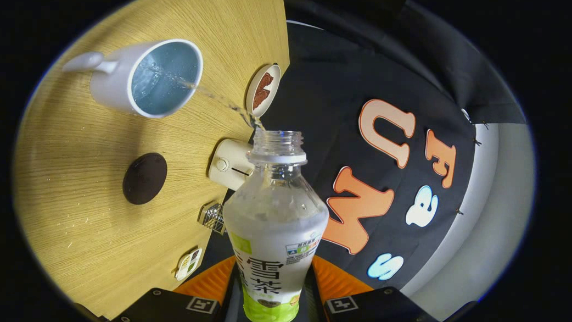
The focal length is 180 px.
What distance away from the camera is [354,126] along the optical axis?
0.744 meters

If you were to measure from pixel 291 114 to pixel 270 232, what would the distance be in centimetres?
72.3

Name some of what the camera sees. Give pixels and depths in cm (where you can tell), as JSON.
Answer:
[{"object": "bench", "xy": [83, 217]}, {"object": "coaster", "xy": [144, 177], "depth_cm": 23.3}, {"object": "cup", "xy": [146, 78]}, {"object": "bottle", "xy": [274, 234], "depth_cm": 7.6}]

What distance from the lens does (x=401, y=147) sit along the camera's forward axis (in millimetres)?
740

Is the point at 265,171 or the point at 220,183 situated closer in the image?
the point at 265,171

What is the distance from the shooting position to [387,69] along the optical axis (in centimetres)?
78.4

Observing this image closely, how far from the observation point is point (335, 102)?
0.755 meters

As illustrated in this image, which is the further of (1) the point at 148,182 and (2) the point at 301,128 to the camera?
(2) the point at 301,128

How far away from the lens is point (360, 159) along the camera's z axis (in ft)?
2.382

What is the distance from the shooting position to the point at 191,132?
1.092 ft

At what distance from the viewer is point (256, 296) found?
99 mm

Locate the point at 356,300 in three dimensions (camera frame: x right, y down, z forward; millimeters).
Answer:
(38, 78, 58)

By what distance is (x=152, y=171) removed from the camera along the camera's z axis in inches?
9.88

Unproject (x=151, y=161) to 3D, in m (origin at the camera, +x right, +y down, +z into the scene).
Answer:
(-0.224, -0.007, 0.241)

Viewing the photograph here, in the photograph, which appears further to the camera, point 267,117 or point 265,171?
point 267,117

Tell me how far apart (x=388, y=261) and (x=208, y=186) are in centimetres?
95.8

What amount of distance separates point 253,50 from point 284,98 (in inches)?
13.87

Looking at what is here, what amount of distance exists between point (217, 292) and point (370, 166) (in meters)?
0.772
